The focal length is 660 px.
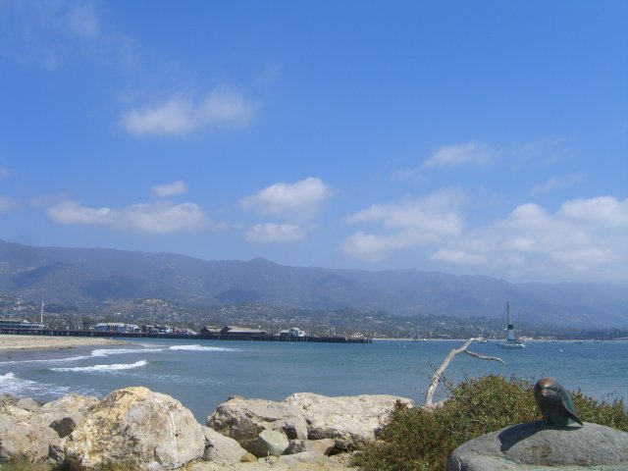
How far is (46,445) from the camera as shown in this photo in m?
10.6

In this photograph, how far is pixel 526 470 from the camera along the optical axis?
5832 mm

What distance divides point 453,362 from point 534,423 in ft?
166

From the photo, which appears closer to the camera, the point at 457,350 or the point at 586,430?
the point at 586,430

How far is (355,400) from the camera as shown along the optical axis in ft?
45.8

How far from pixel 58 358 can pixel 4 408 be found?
55.6 meters

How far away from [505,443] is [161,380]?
1440 inches

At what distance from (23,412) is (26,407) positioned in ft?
16.3

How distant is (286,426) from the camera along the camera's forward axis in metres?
12.1

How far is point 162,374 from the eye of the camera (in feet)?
152

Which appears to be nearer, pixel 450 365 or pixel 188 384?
pixel 188 384

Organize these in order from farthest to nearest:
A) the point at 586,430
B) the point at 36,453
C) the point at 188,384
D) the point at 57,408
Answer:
the point at 188,384 > the point at 57,408 > the point at 36,453 > the point at 586,430

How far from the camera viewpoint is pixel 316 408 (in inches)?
531

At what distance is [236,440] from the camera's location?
1198cm

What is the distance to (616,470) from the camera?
571cm

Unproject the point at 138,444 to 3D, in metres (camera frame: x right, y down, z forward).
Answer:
(-2.46, 2.93, 9.28)

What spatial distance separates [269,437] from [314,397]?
3221 mm

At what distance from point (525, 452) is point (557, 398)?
23.9 inches

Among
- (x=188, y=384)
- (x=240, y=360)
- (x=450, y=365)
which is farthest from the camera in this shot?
(x=240, y=360)

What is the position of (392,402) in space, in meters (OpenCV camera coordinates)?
(1.63, 3.49, 13.80)

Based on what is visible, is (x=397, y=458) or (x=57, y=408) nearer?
(x=397, y=458)

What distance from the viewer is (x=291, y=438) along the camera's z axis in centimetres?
1207

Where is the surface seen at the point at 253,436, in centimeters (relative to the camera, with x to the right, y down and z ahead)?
(-110, 364, 1201)
